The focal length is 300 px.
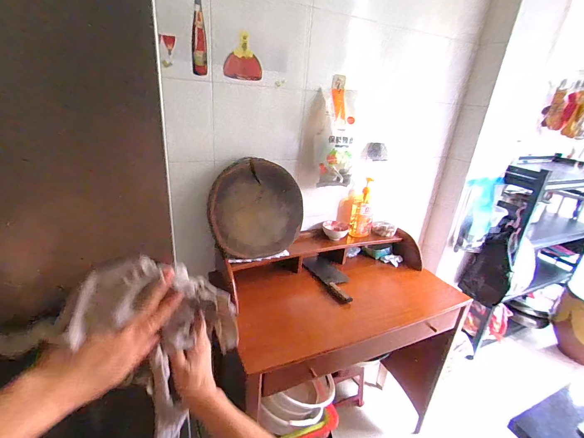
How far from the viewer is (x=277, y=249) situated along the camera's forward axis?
3.686ft

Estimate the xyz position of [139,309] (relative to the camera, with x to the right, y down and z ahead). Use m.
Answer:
(-0.164, 0.097, 0.322)

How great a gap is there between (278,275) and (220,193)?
16.30 inches

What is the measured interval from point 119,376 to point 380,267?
1.177 metres

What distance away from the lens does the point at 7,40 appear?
43.6 centimetres

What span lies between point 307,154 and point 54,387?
99.8 cm

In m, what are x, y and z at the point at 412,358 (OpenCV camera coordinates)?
(0.556, 0.643, 1.384)

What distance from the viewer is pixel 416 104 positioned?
5.615 feet

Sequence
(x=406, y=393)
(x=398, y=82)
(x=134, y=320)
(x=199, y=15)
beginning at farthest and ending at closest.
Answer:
(x=398, y=82) → (x=406, y=393) → (x=199, y=15) → (x=134, y=320)

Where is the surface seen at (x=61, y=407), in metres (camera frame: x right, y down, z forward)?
(-0.214, 0.175, 0.279)

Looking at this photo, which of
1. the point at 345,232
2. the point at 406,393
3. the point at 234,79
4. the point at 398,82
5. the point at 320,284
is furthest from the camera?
the point at 398,82

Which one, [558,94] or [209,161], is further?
[558,94]

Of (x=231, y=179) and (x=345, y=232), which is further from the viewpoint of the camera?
(x=345, y=232)

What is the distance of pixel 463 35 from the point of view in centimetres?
146.4

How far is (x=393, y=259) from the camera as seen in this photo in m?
1.358

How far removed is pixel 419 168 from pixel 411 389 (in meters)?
1.157

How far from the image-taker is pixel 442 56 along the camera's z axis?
158.1 centimetres

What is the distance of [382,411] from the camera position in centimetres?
163.7

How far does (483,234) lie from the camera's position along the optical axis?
154.2 cm

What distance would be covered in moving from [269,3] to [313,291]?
0.979m

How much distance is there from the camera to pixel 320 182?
1162mm

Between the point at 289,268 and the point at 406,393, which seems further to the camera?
the point at 406,393

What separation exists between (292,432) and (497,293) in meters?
1.328
